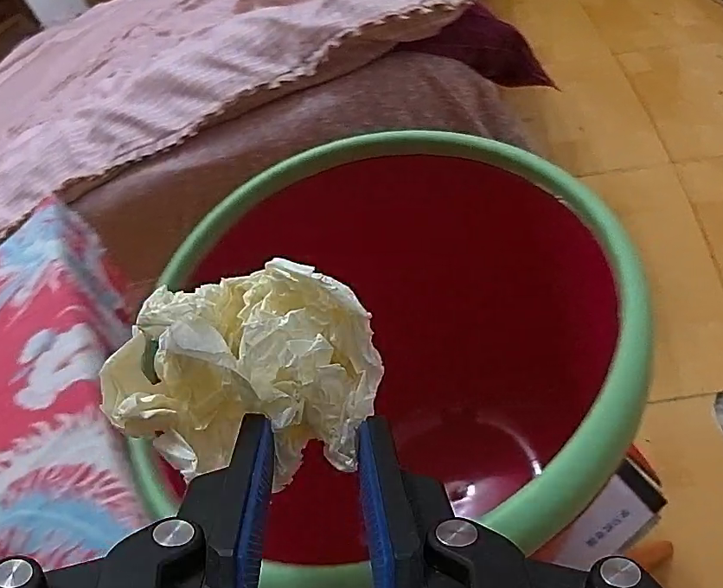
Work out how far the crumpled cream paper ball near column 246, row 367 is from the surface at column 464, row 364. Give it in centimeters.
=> roughly 30.4 cm
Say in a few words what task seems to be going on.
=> Throwing crumpled paper into a bin
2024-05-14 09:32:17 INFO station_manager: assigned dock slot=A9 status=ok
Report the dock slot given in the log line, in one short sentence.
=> The dock slot is A9.
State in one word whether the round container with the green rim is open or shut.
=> Open
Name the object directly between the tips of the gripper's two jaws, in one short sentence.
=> It is a crumpled piece of cream-coloured paper.
